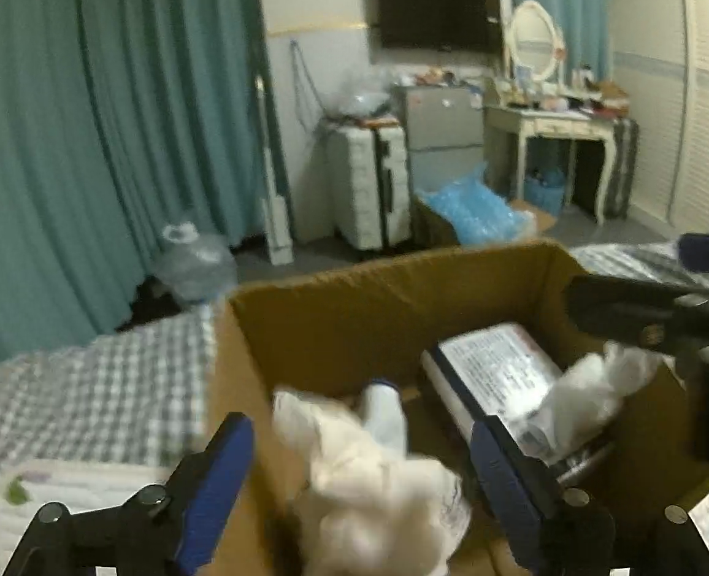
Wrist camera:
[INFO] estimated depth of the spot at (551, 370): 20.9 cm
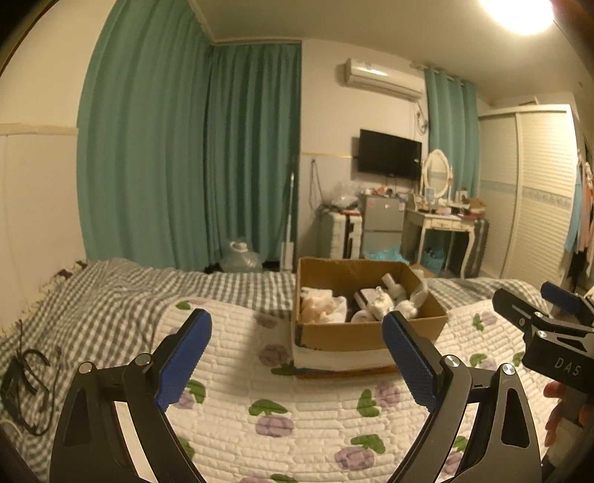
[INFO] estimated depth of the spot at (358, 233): 182.4 cm
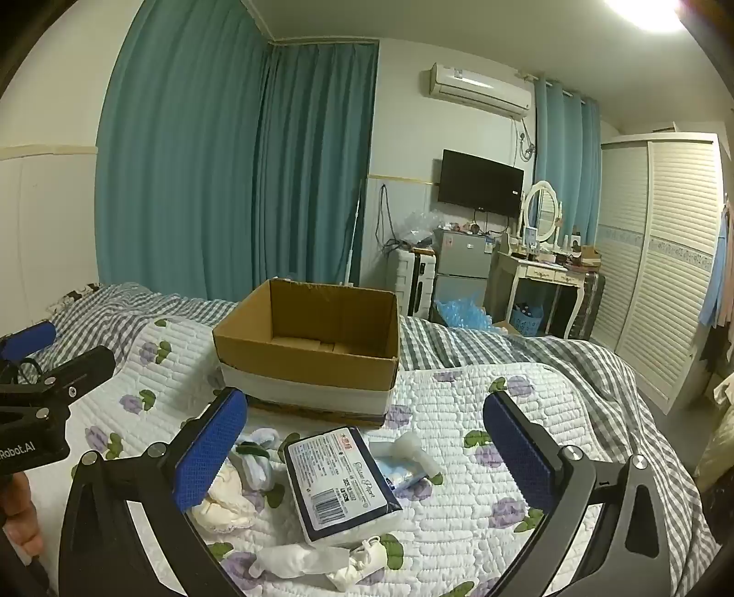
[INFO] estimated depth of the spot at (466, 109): 177.7 cm
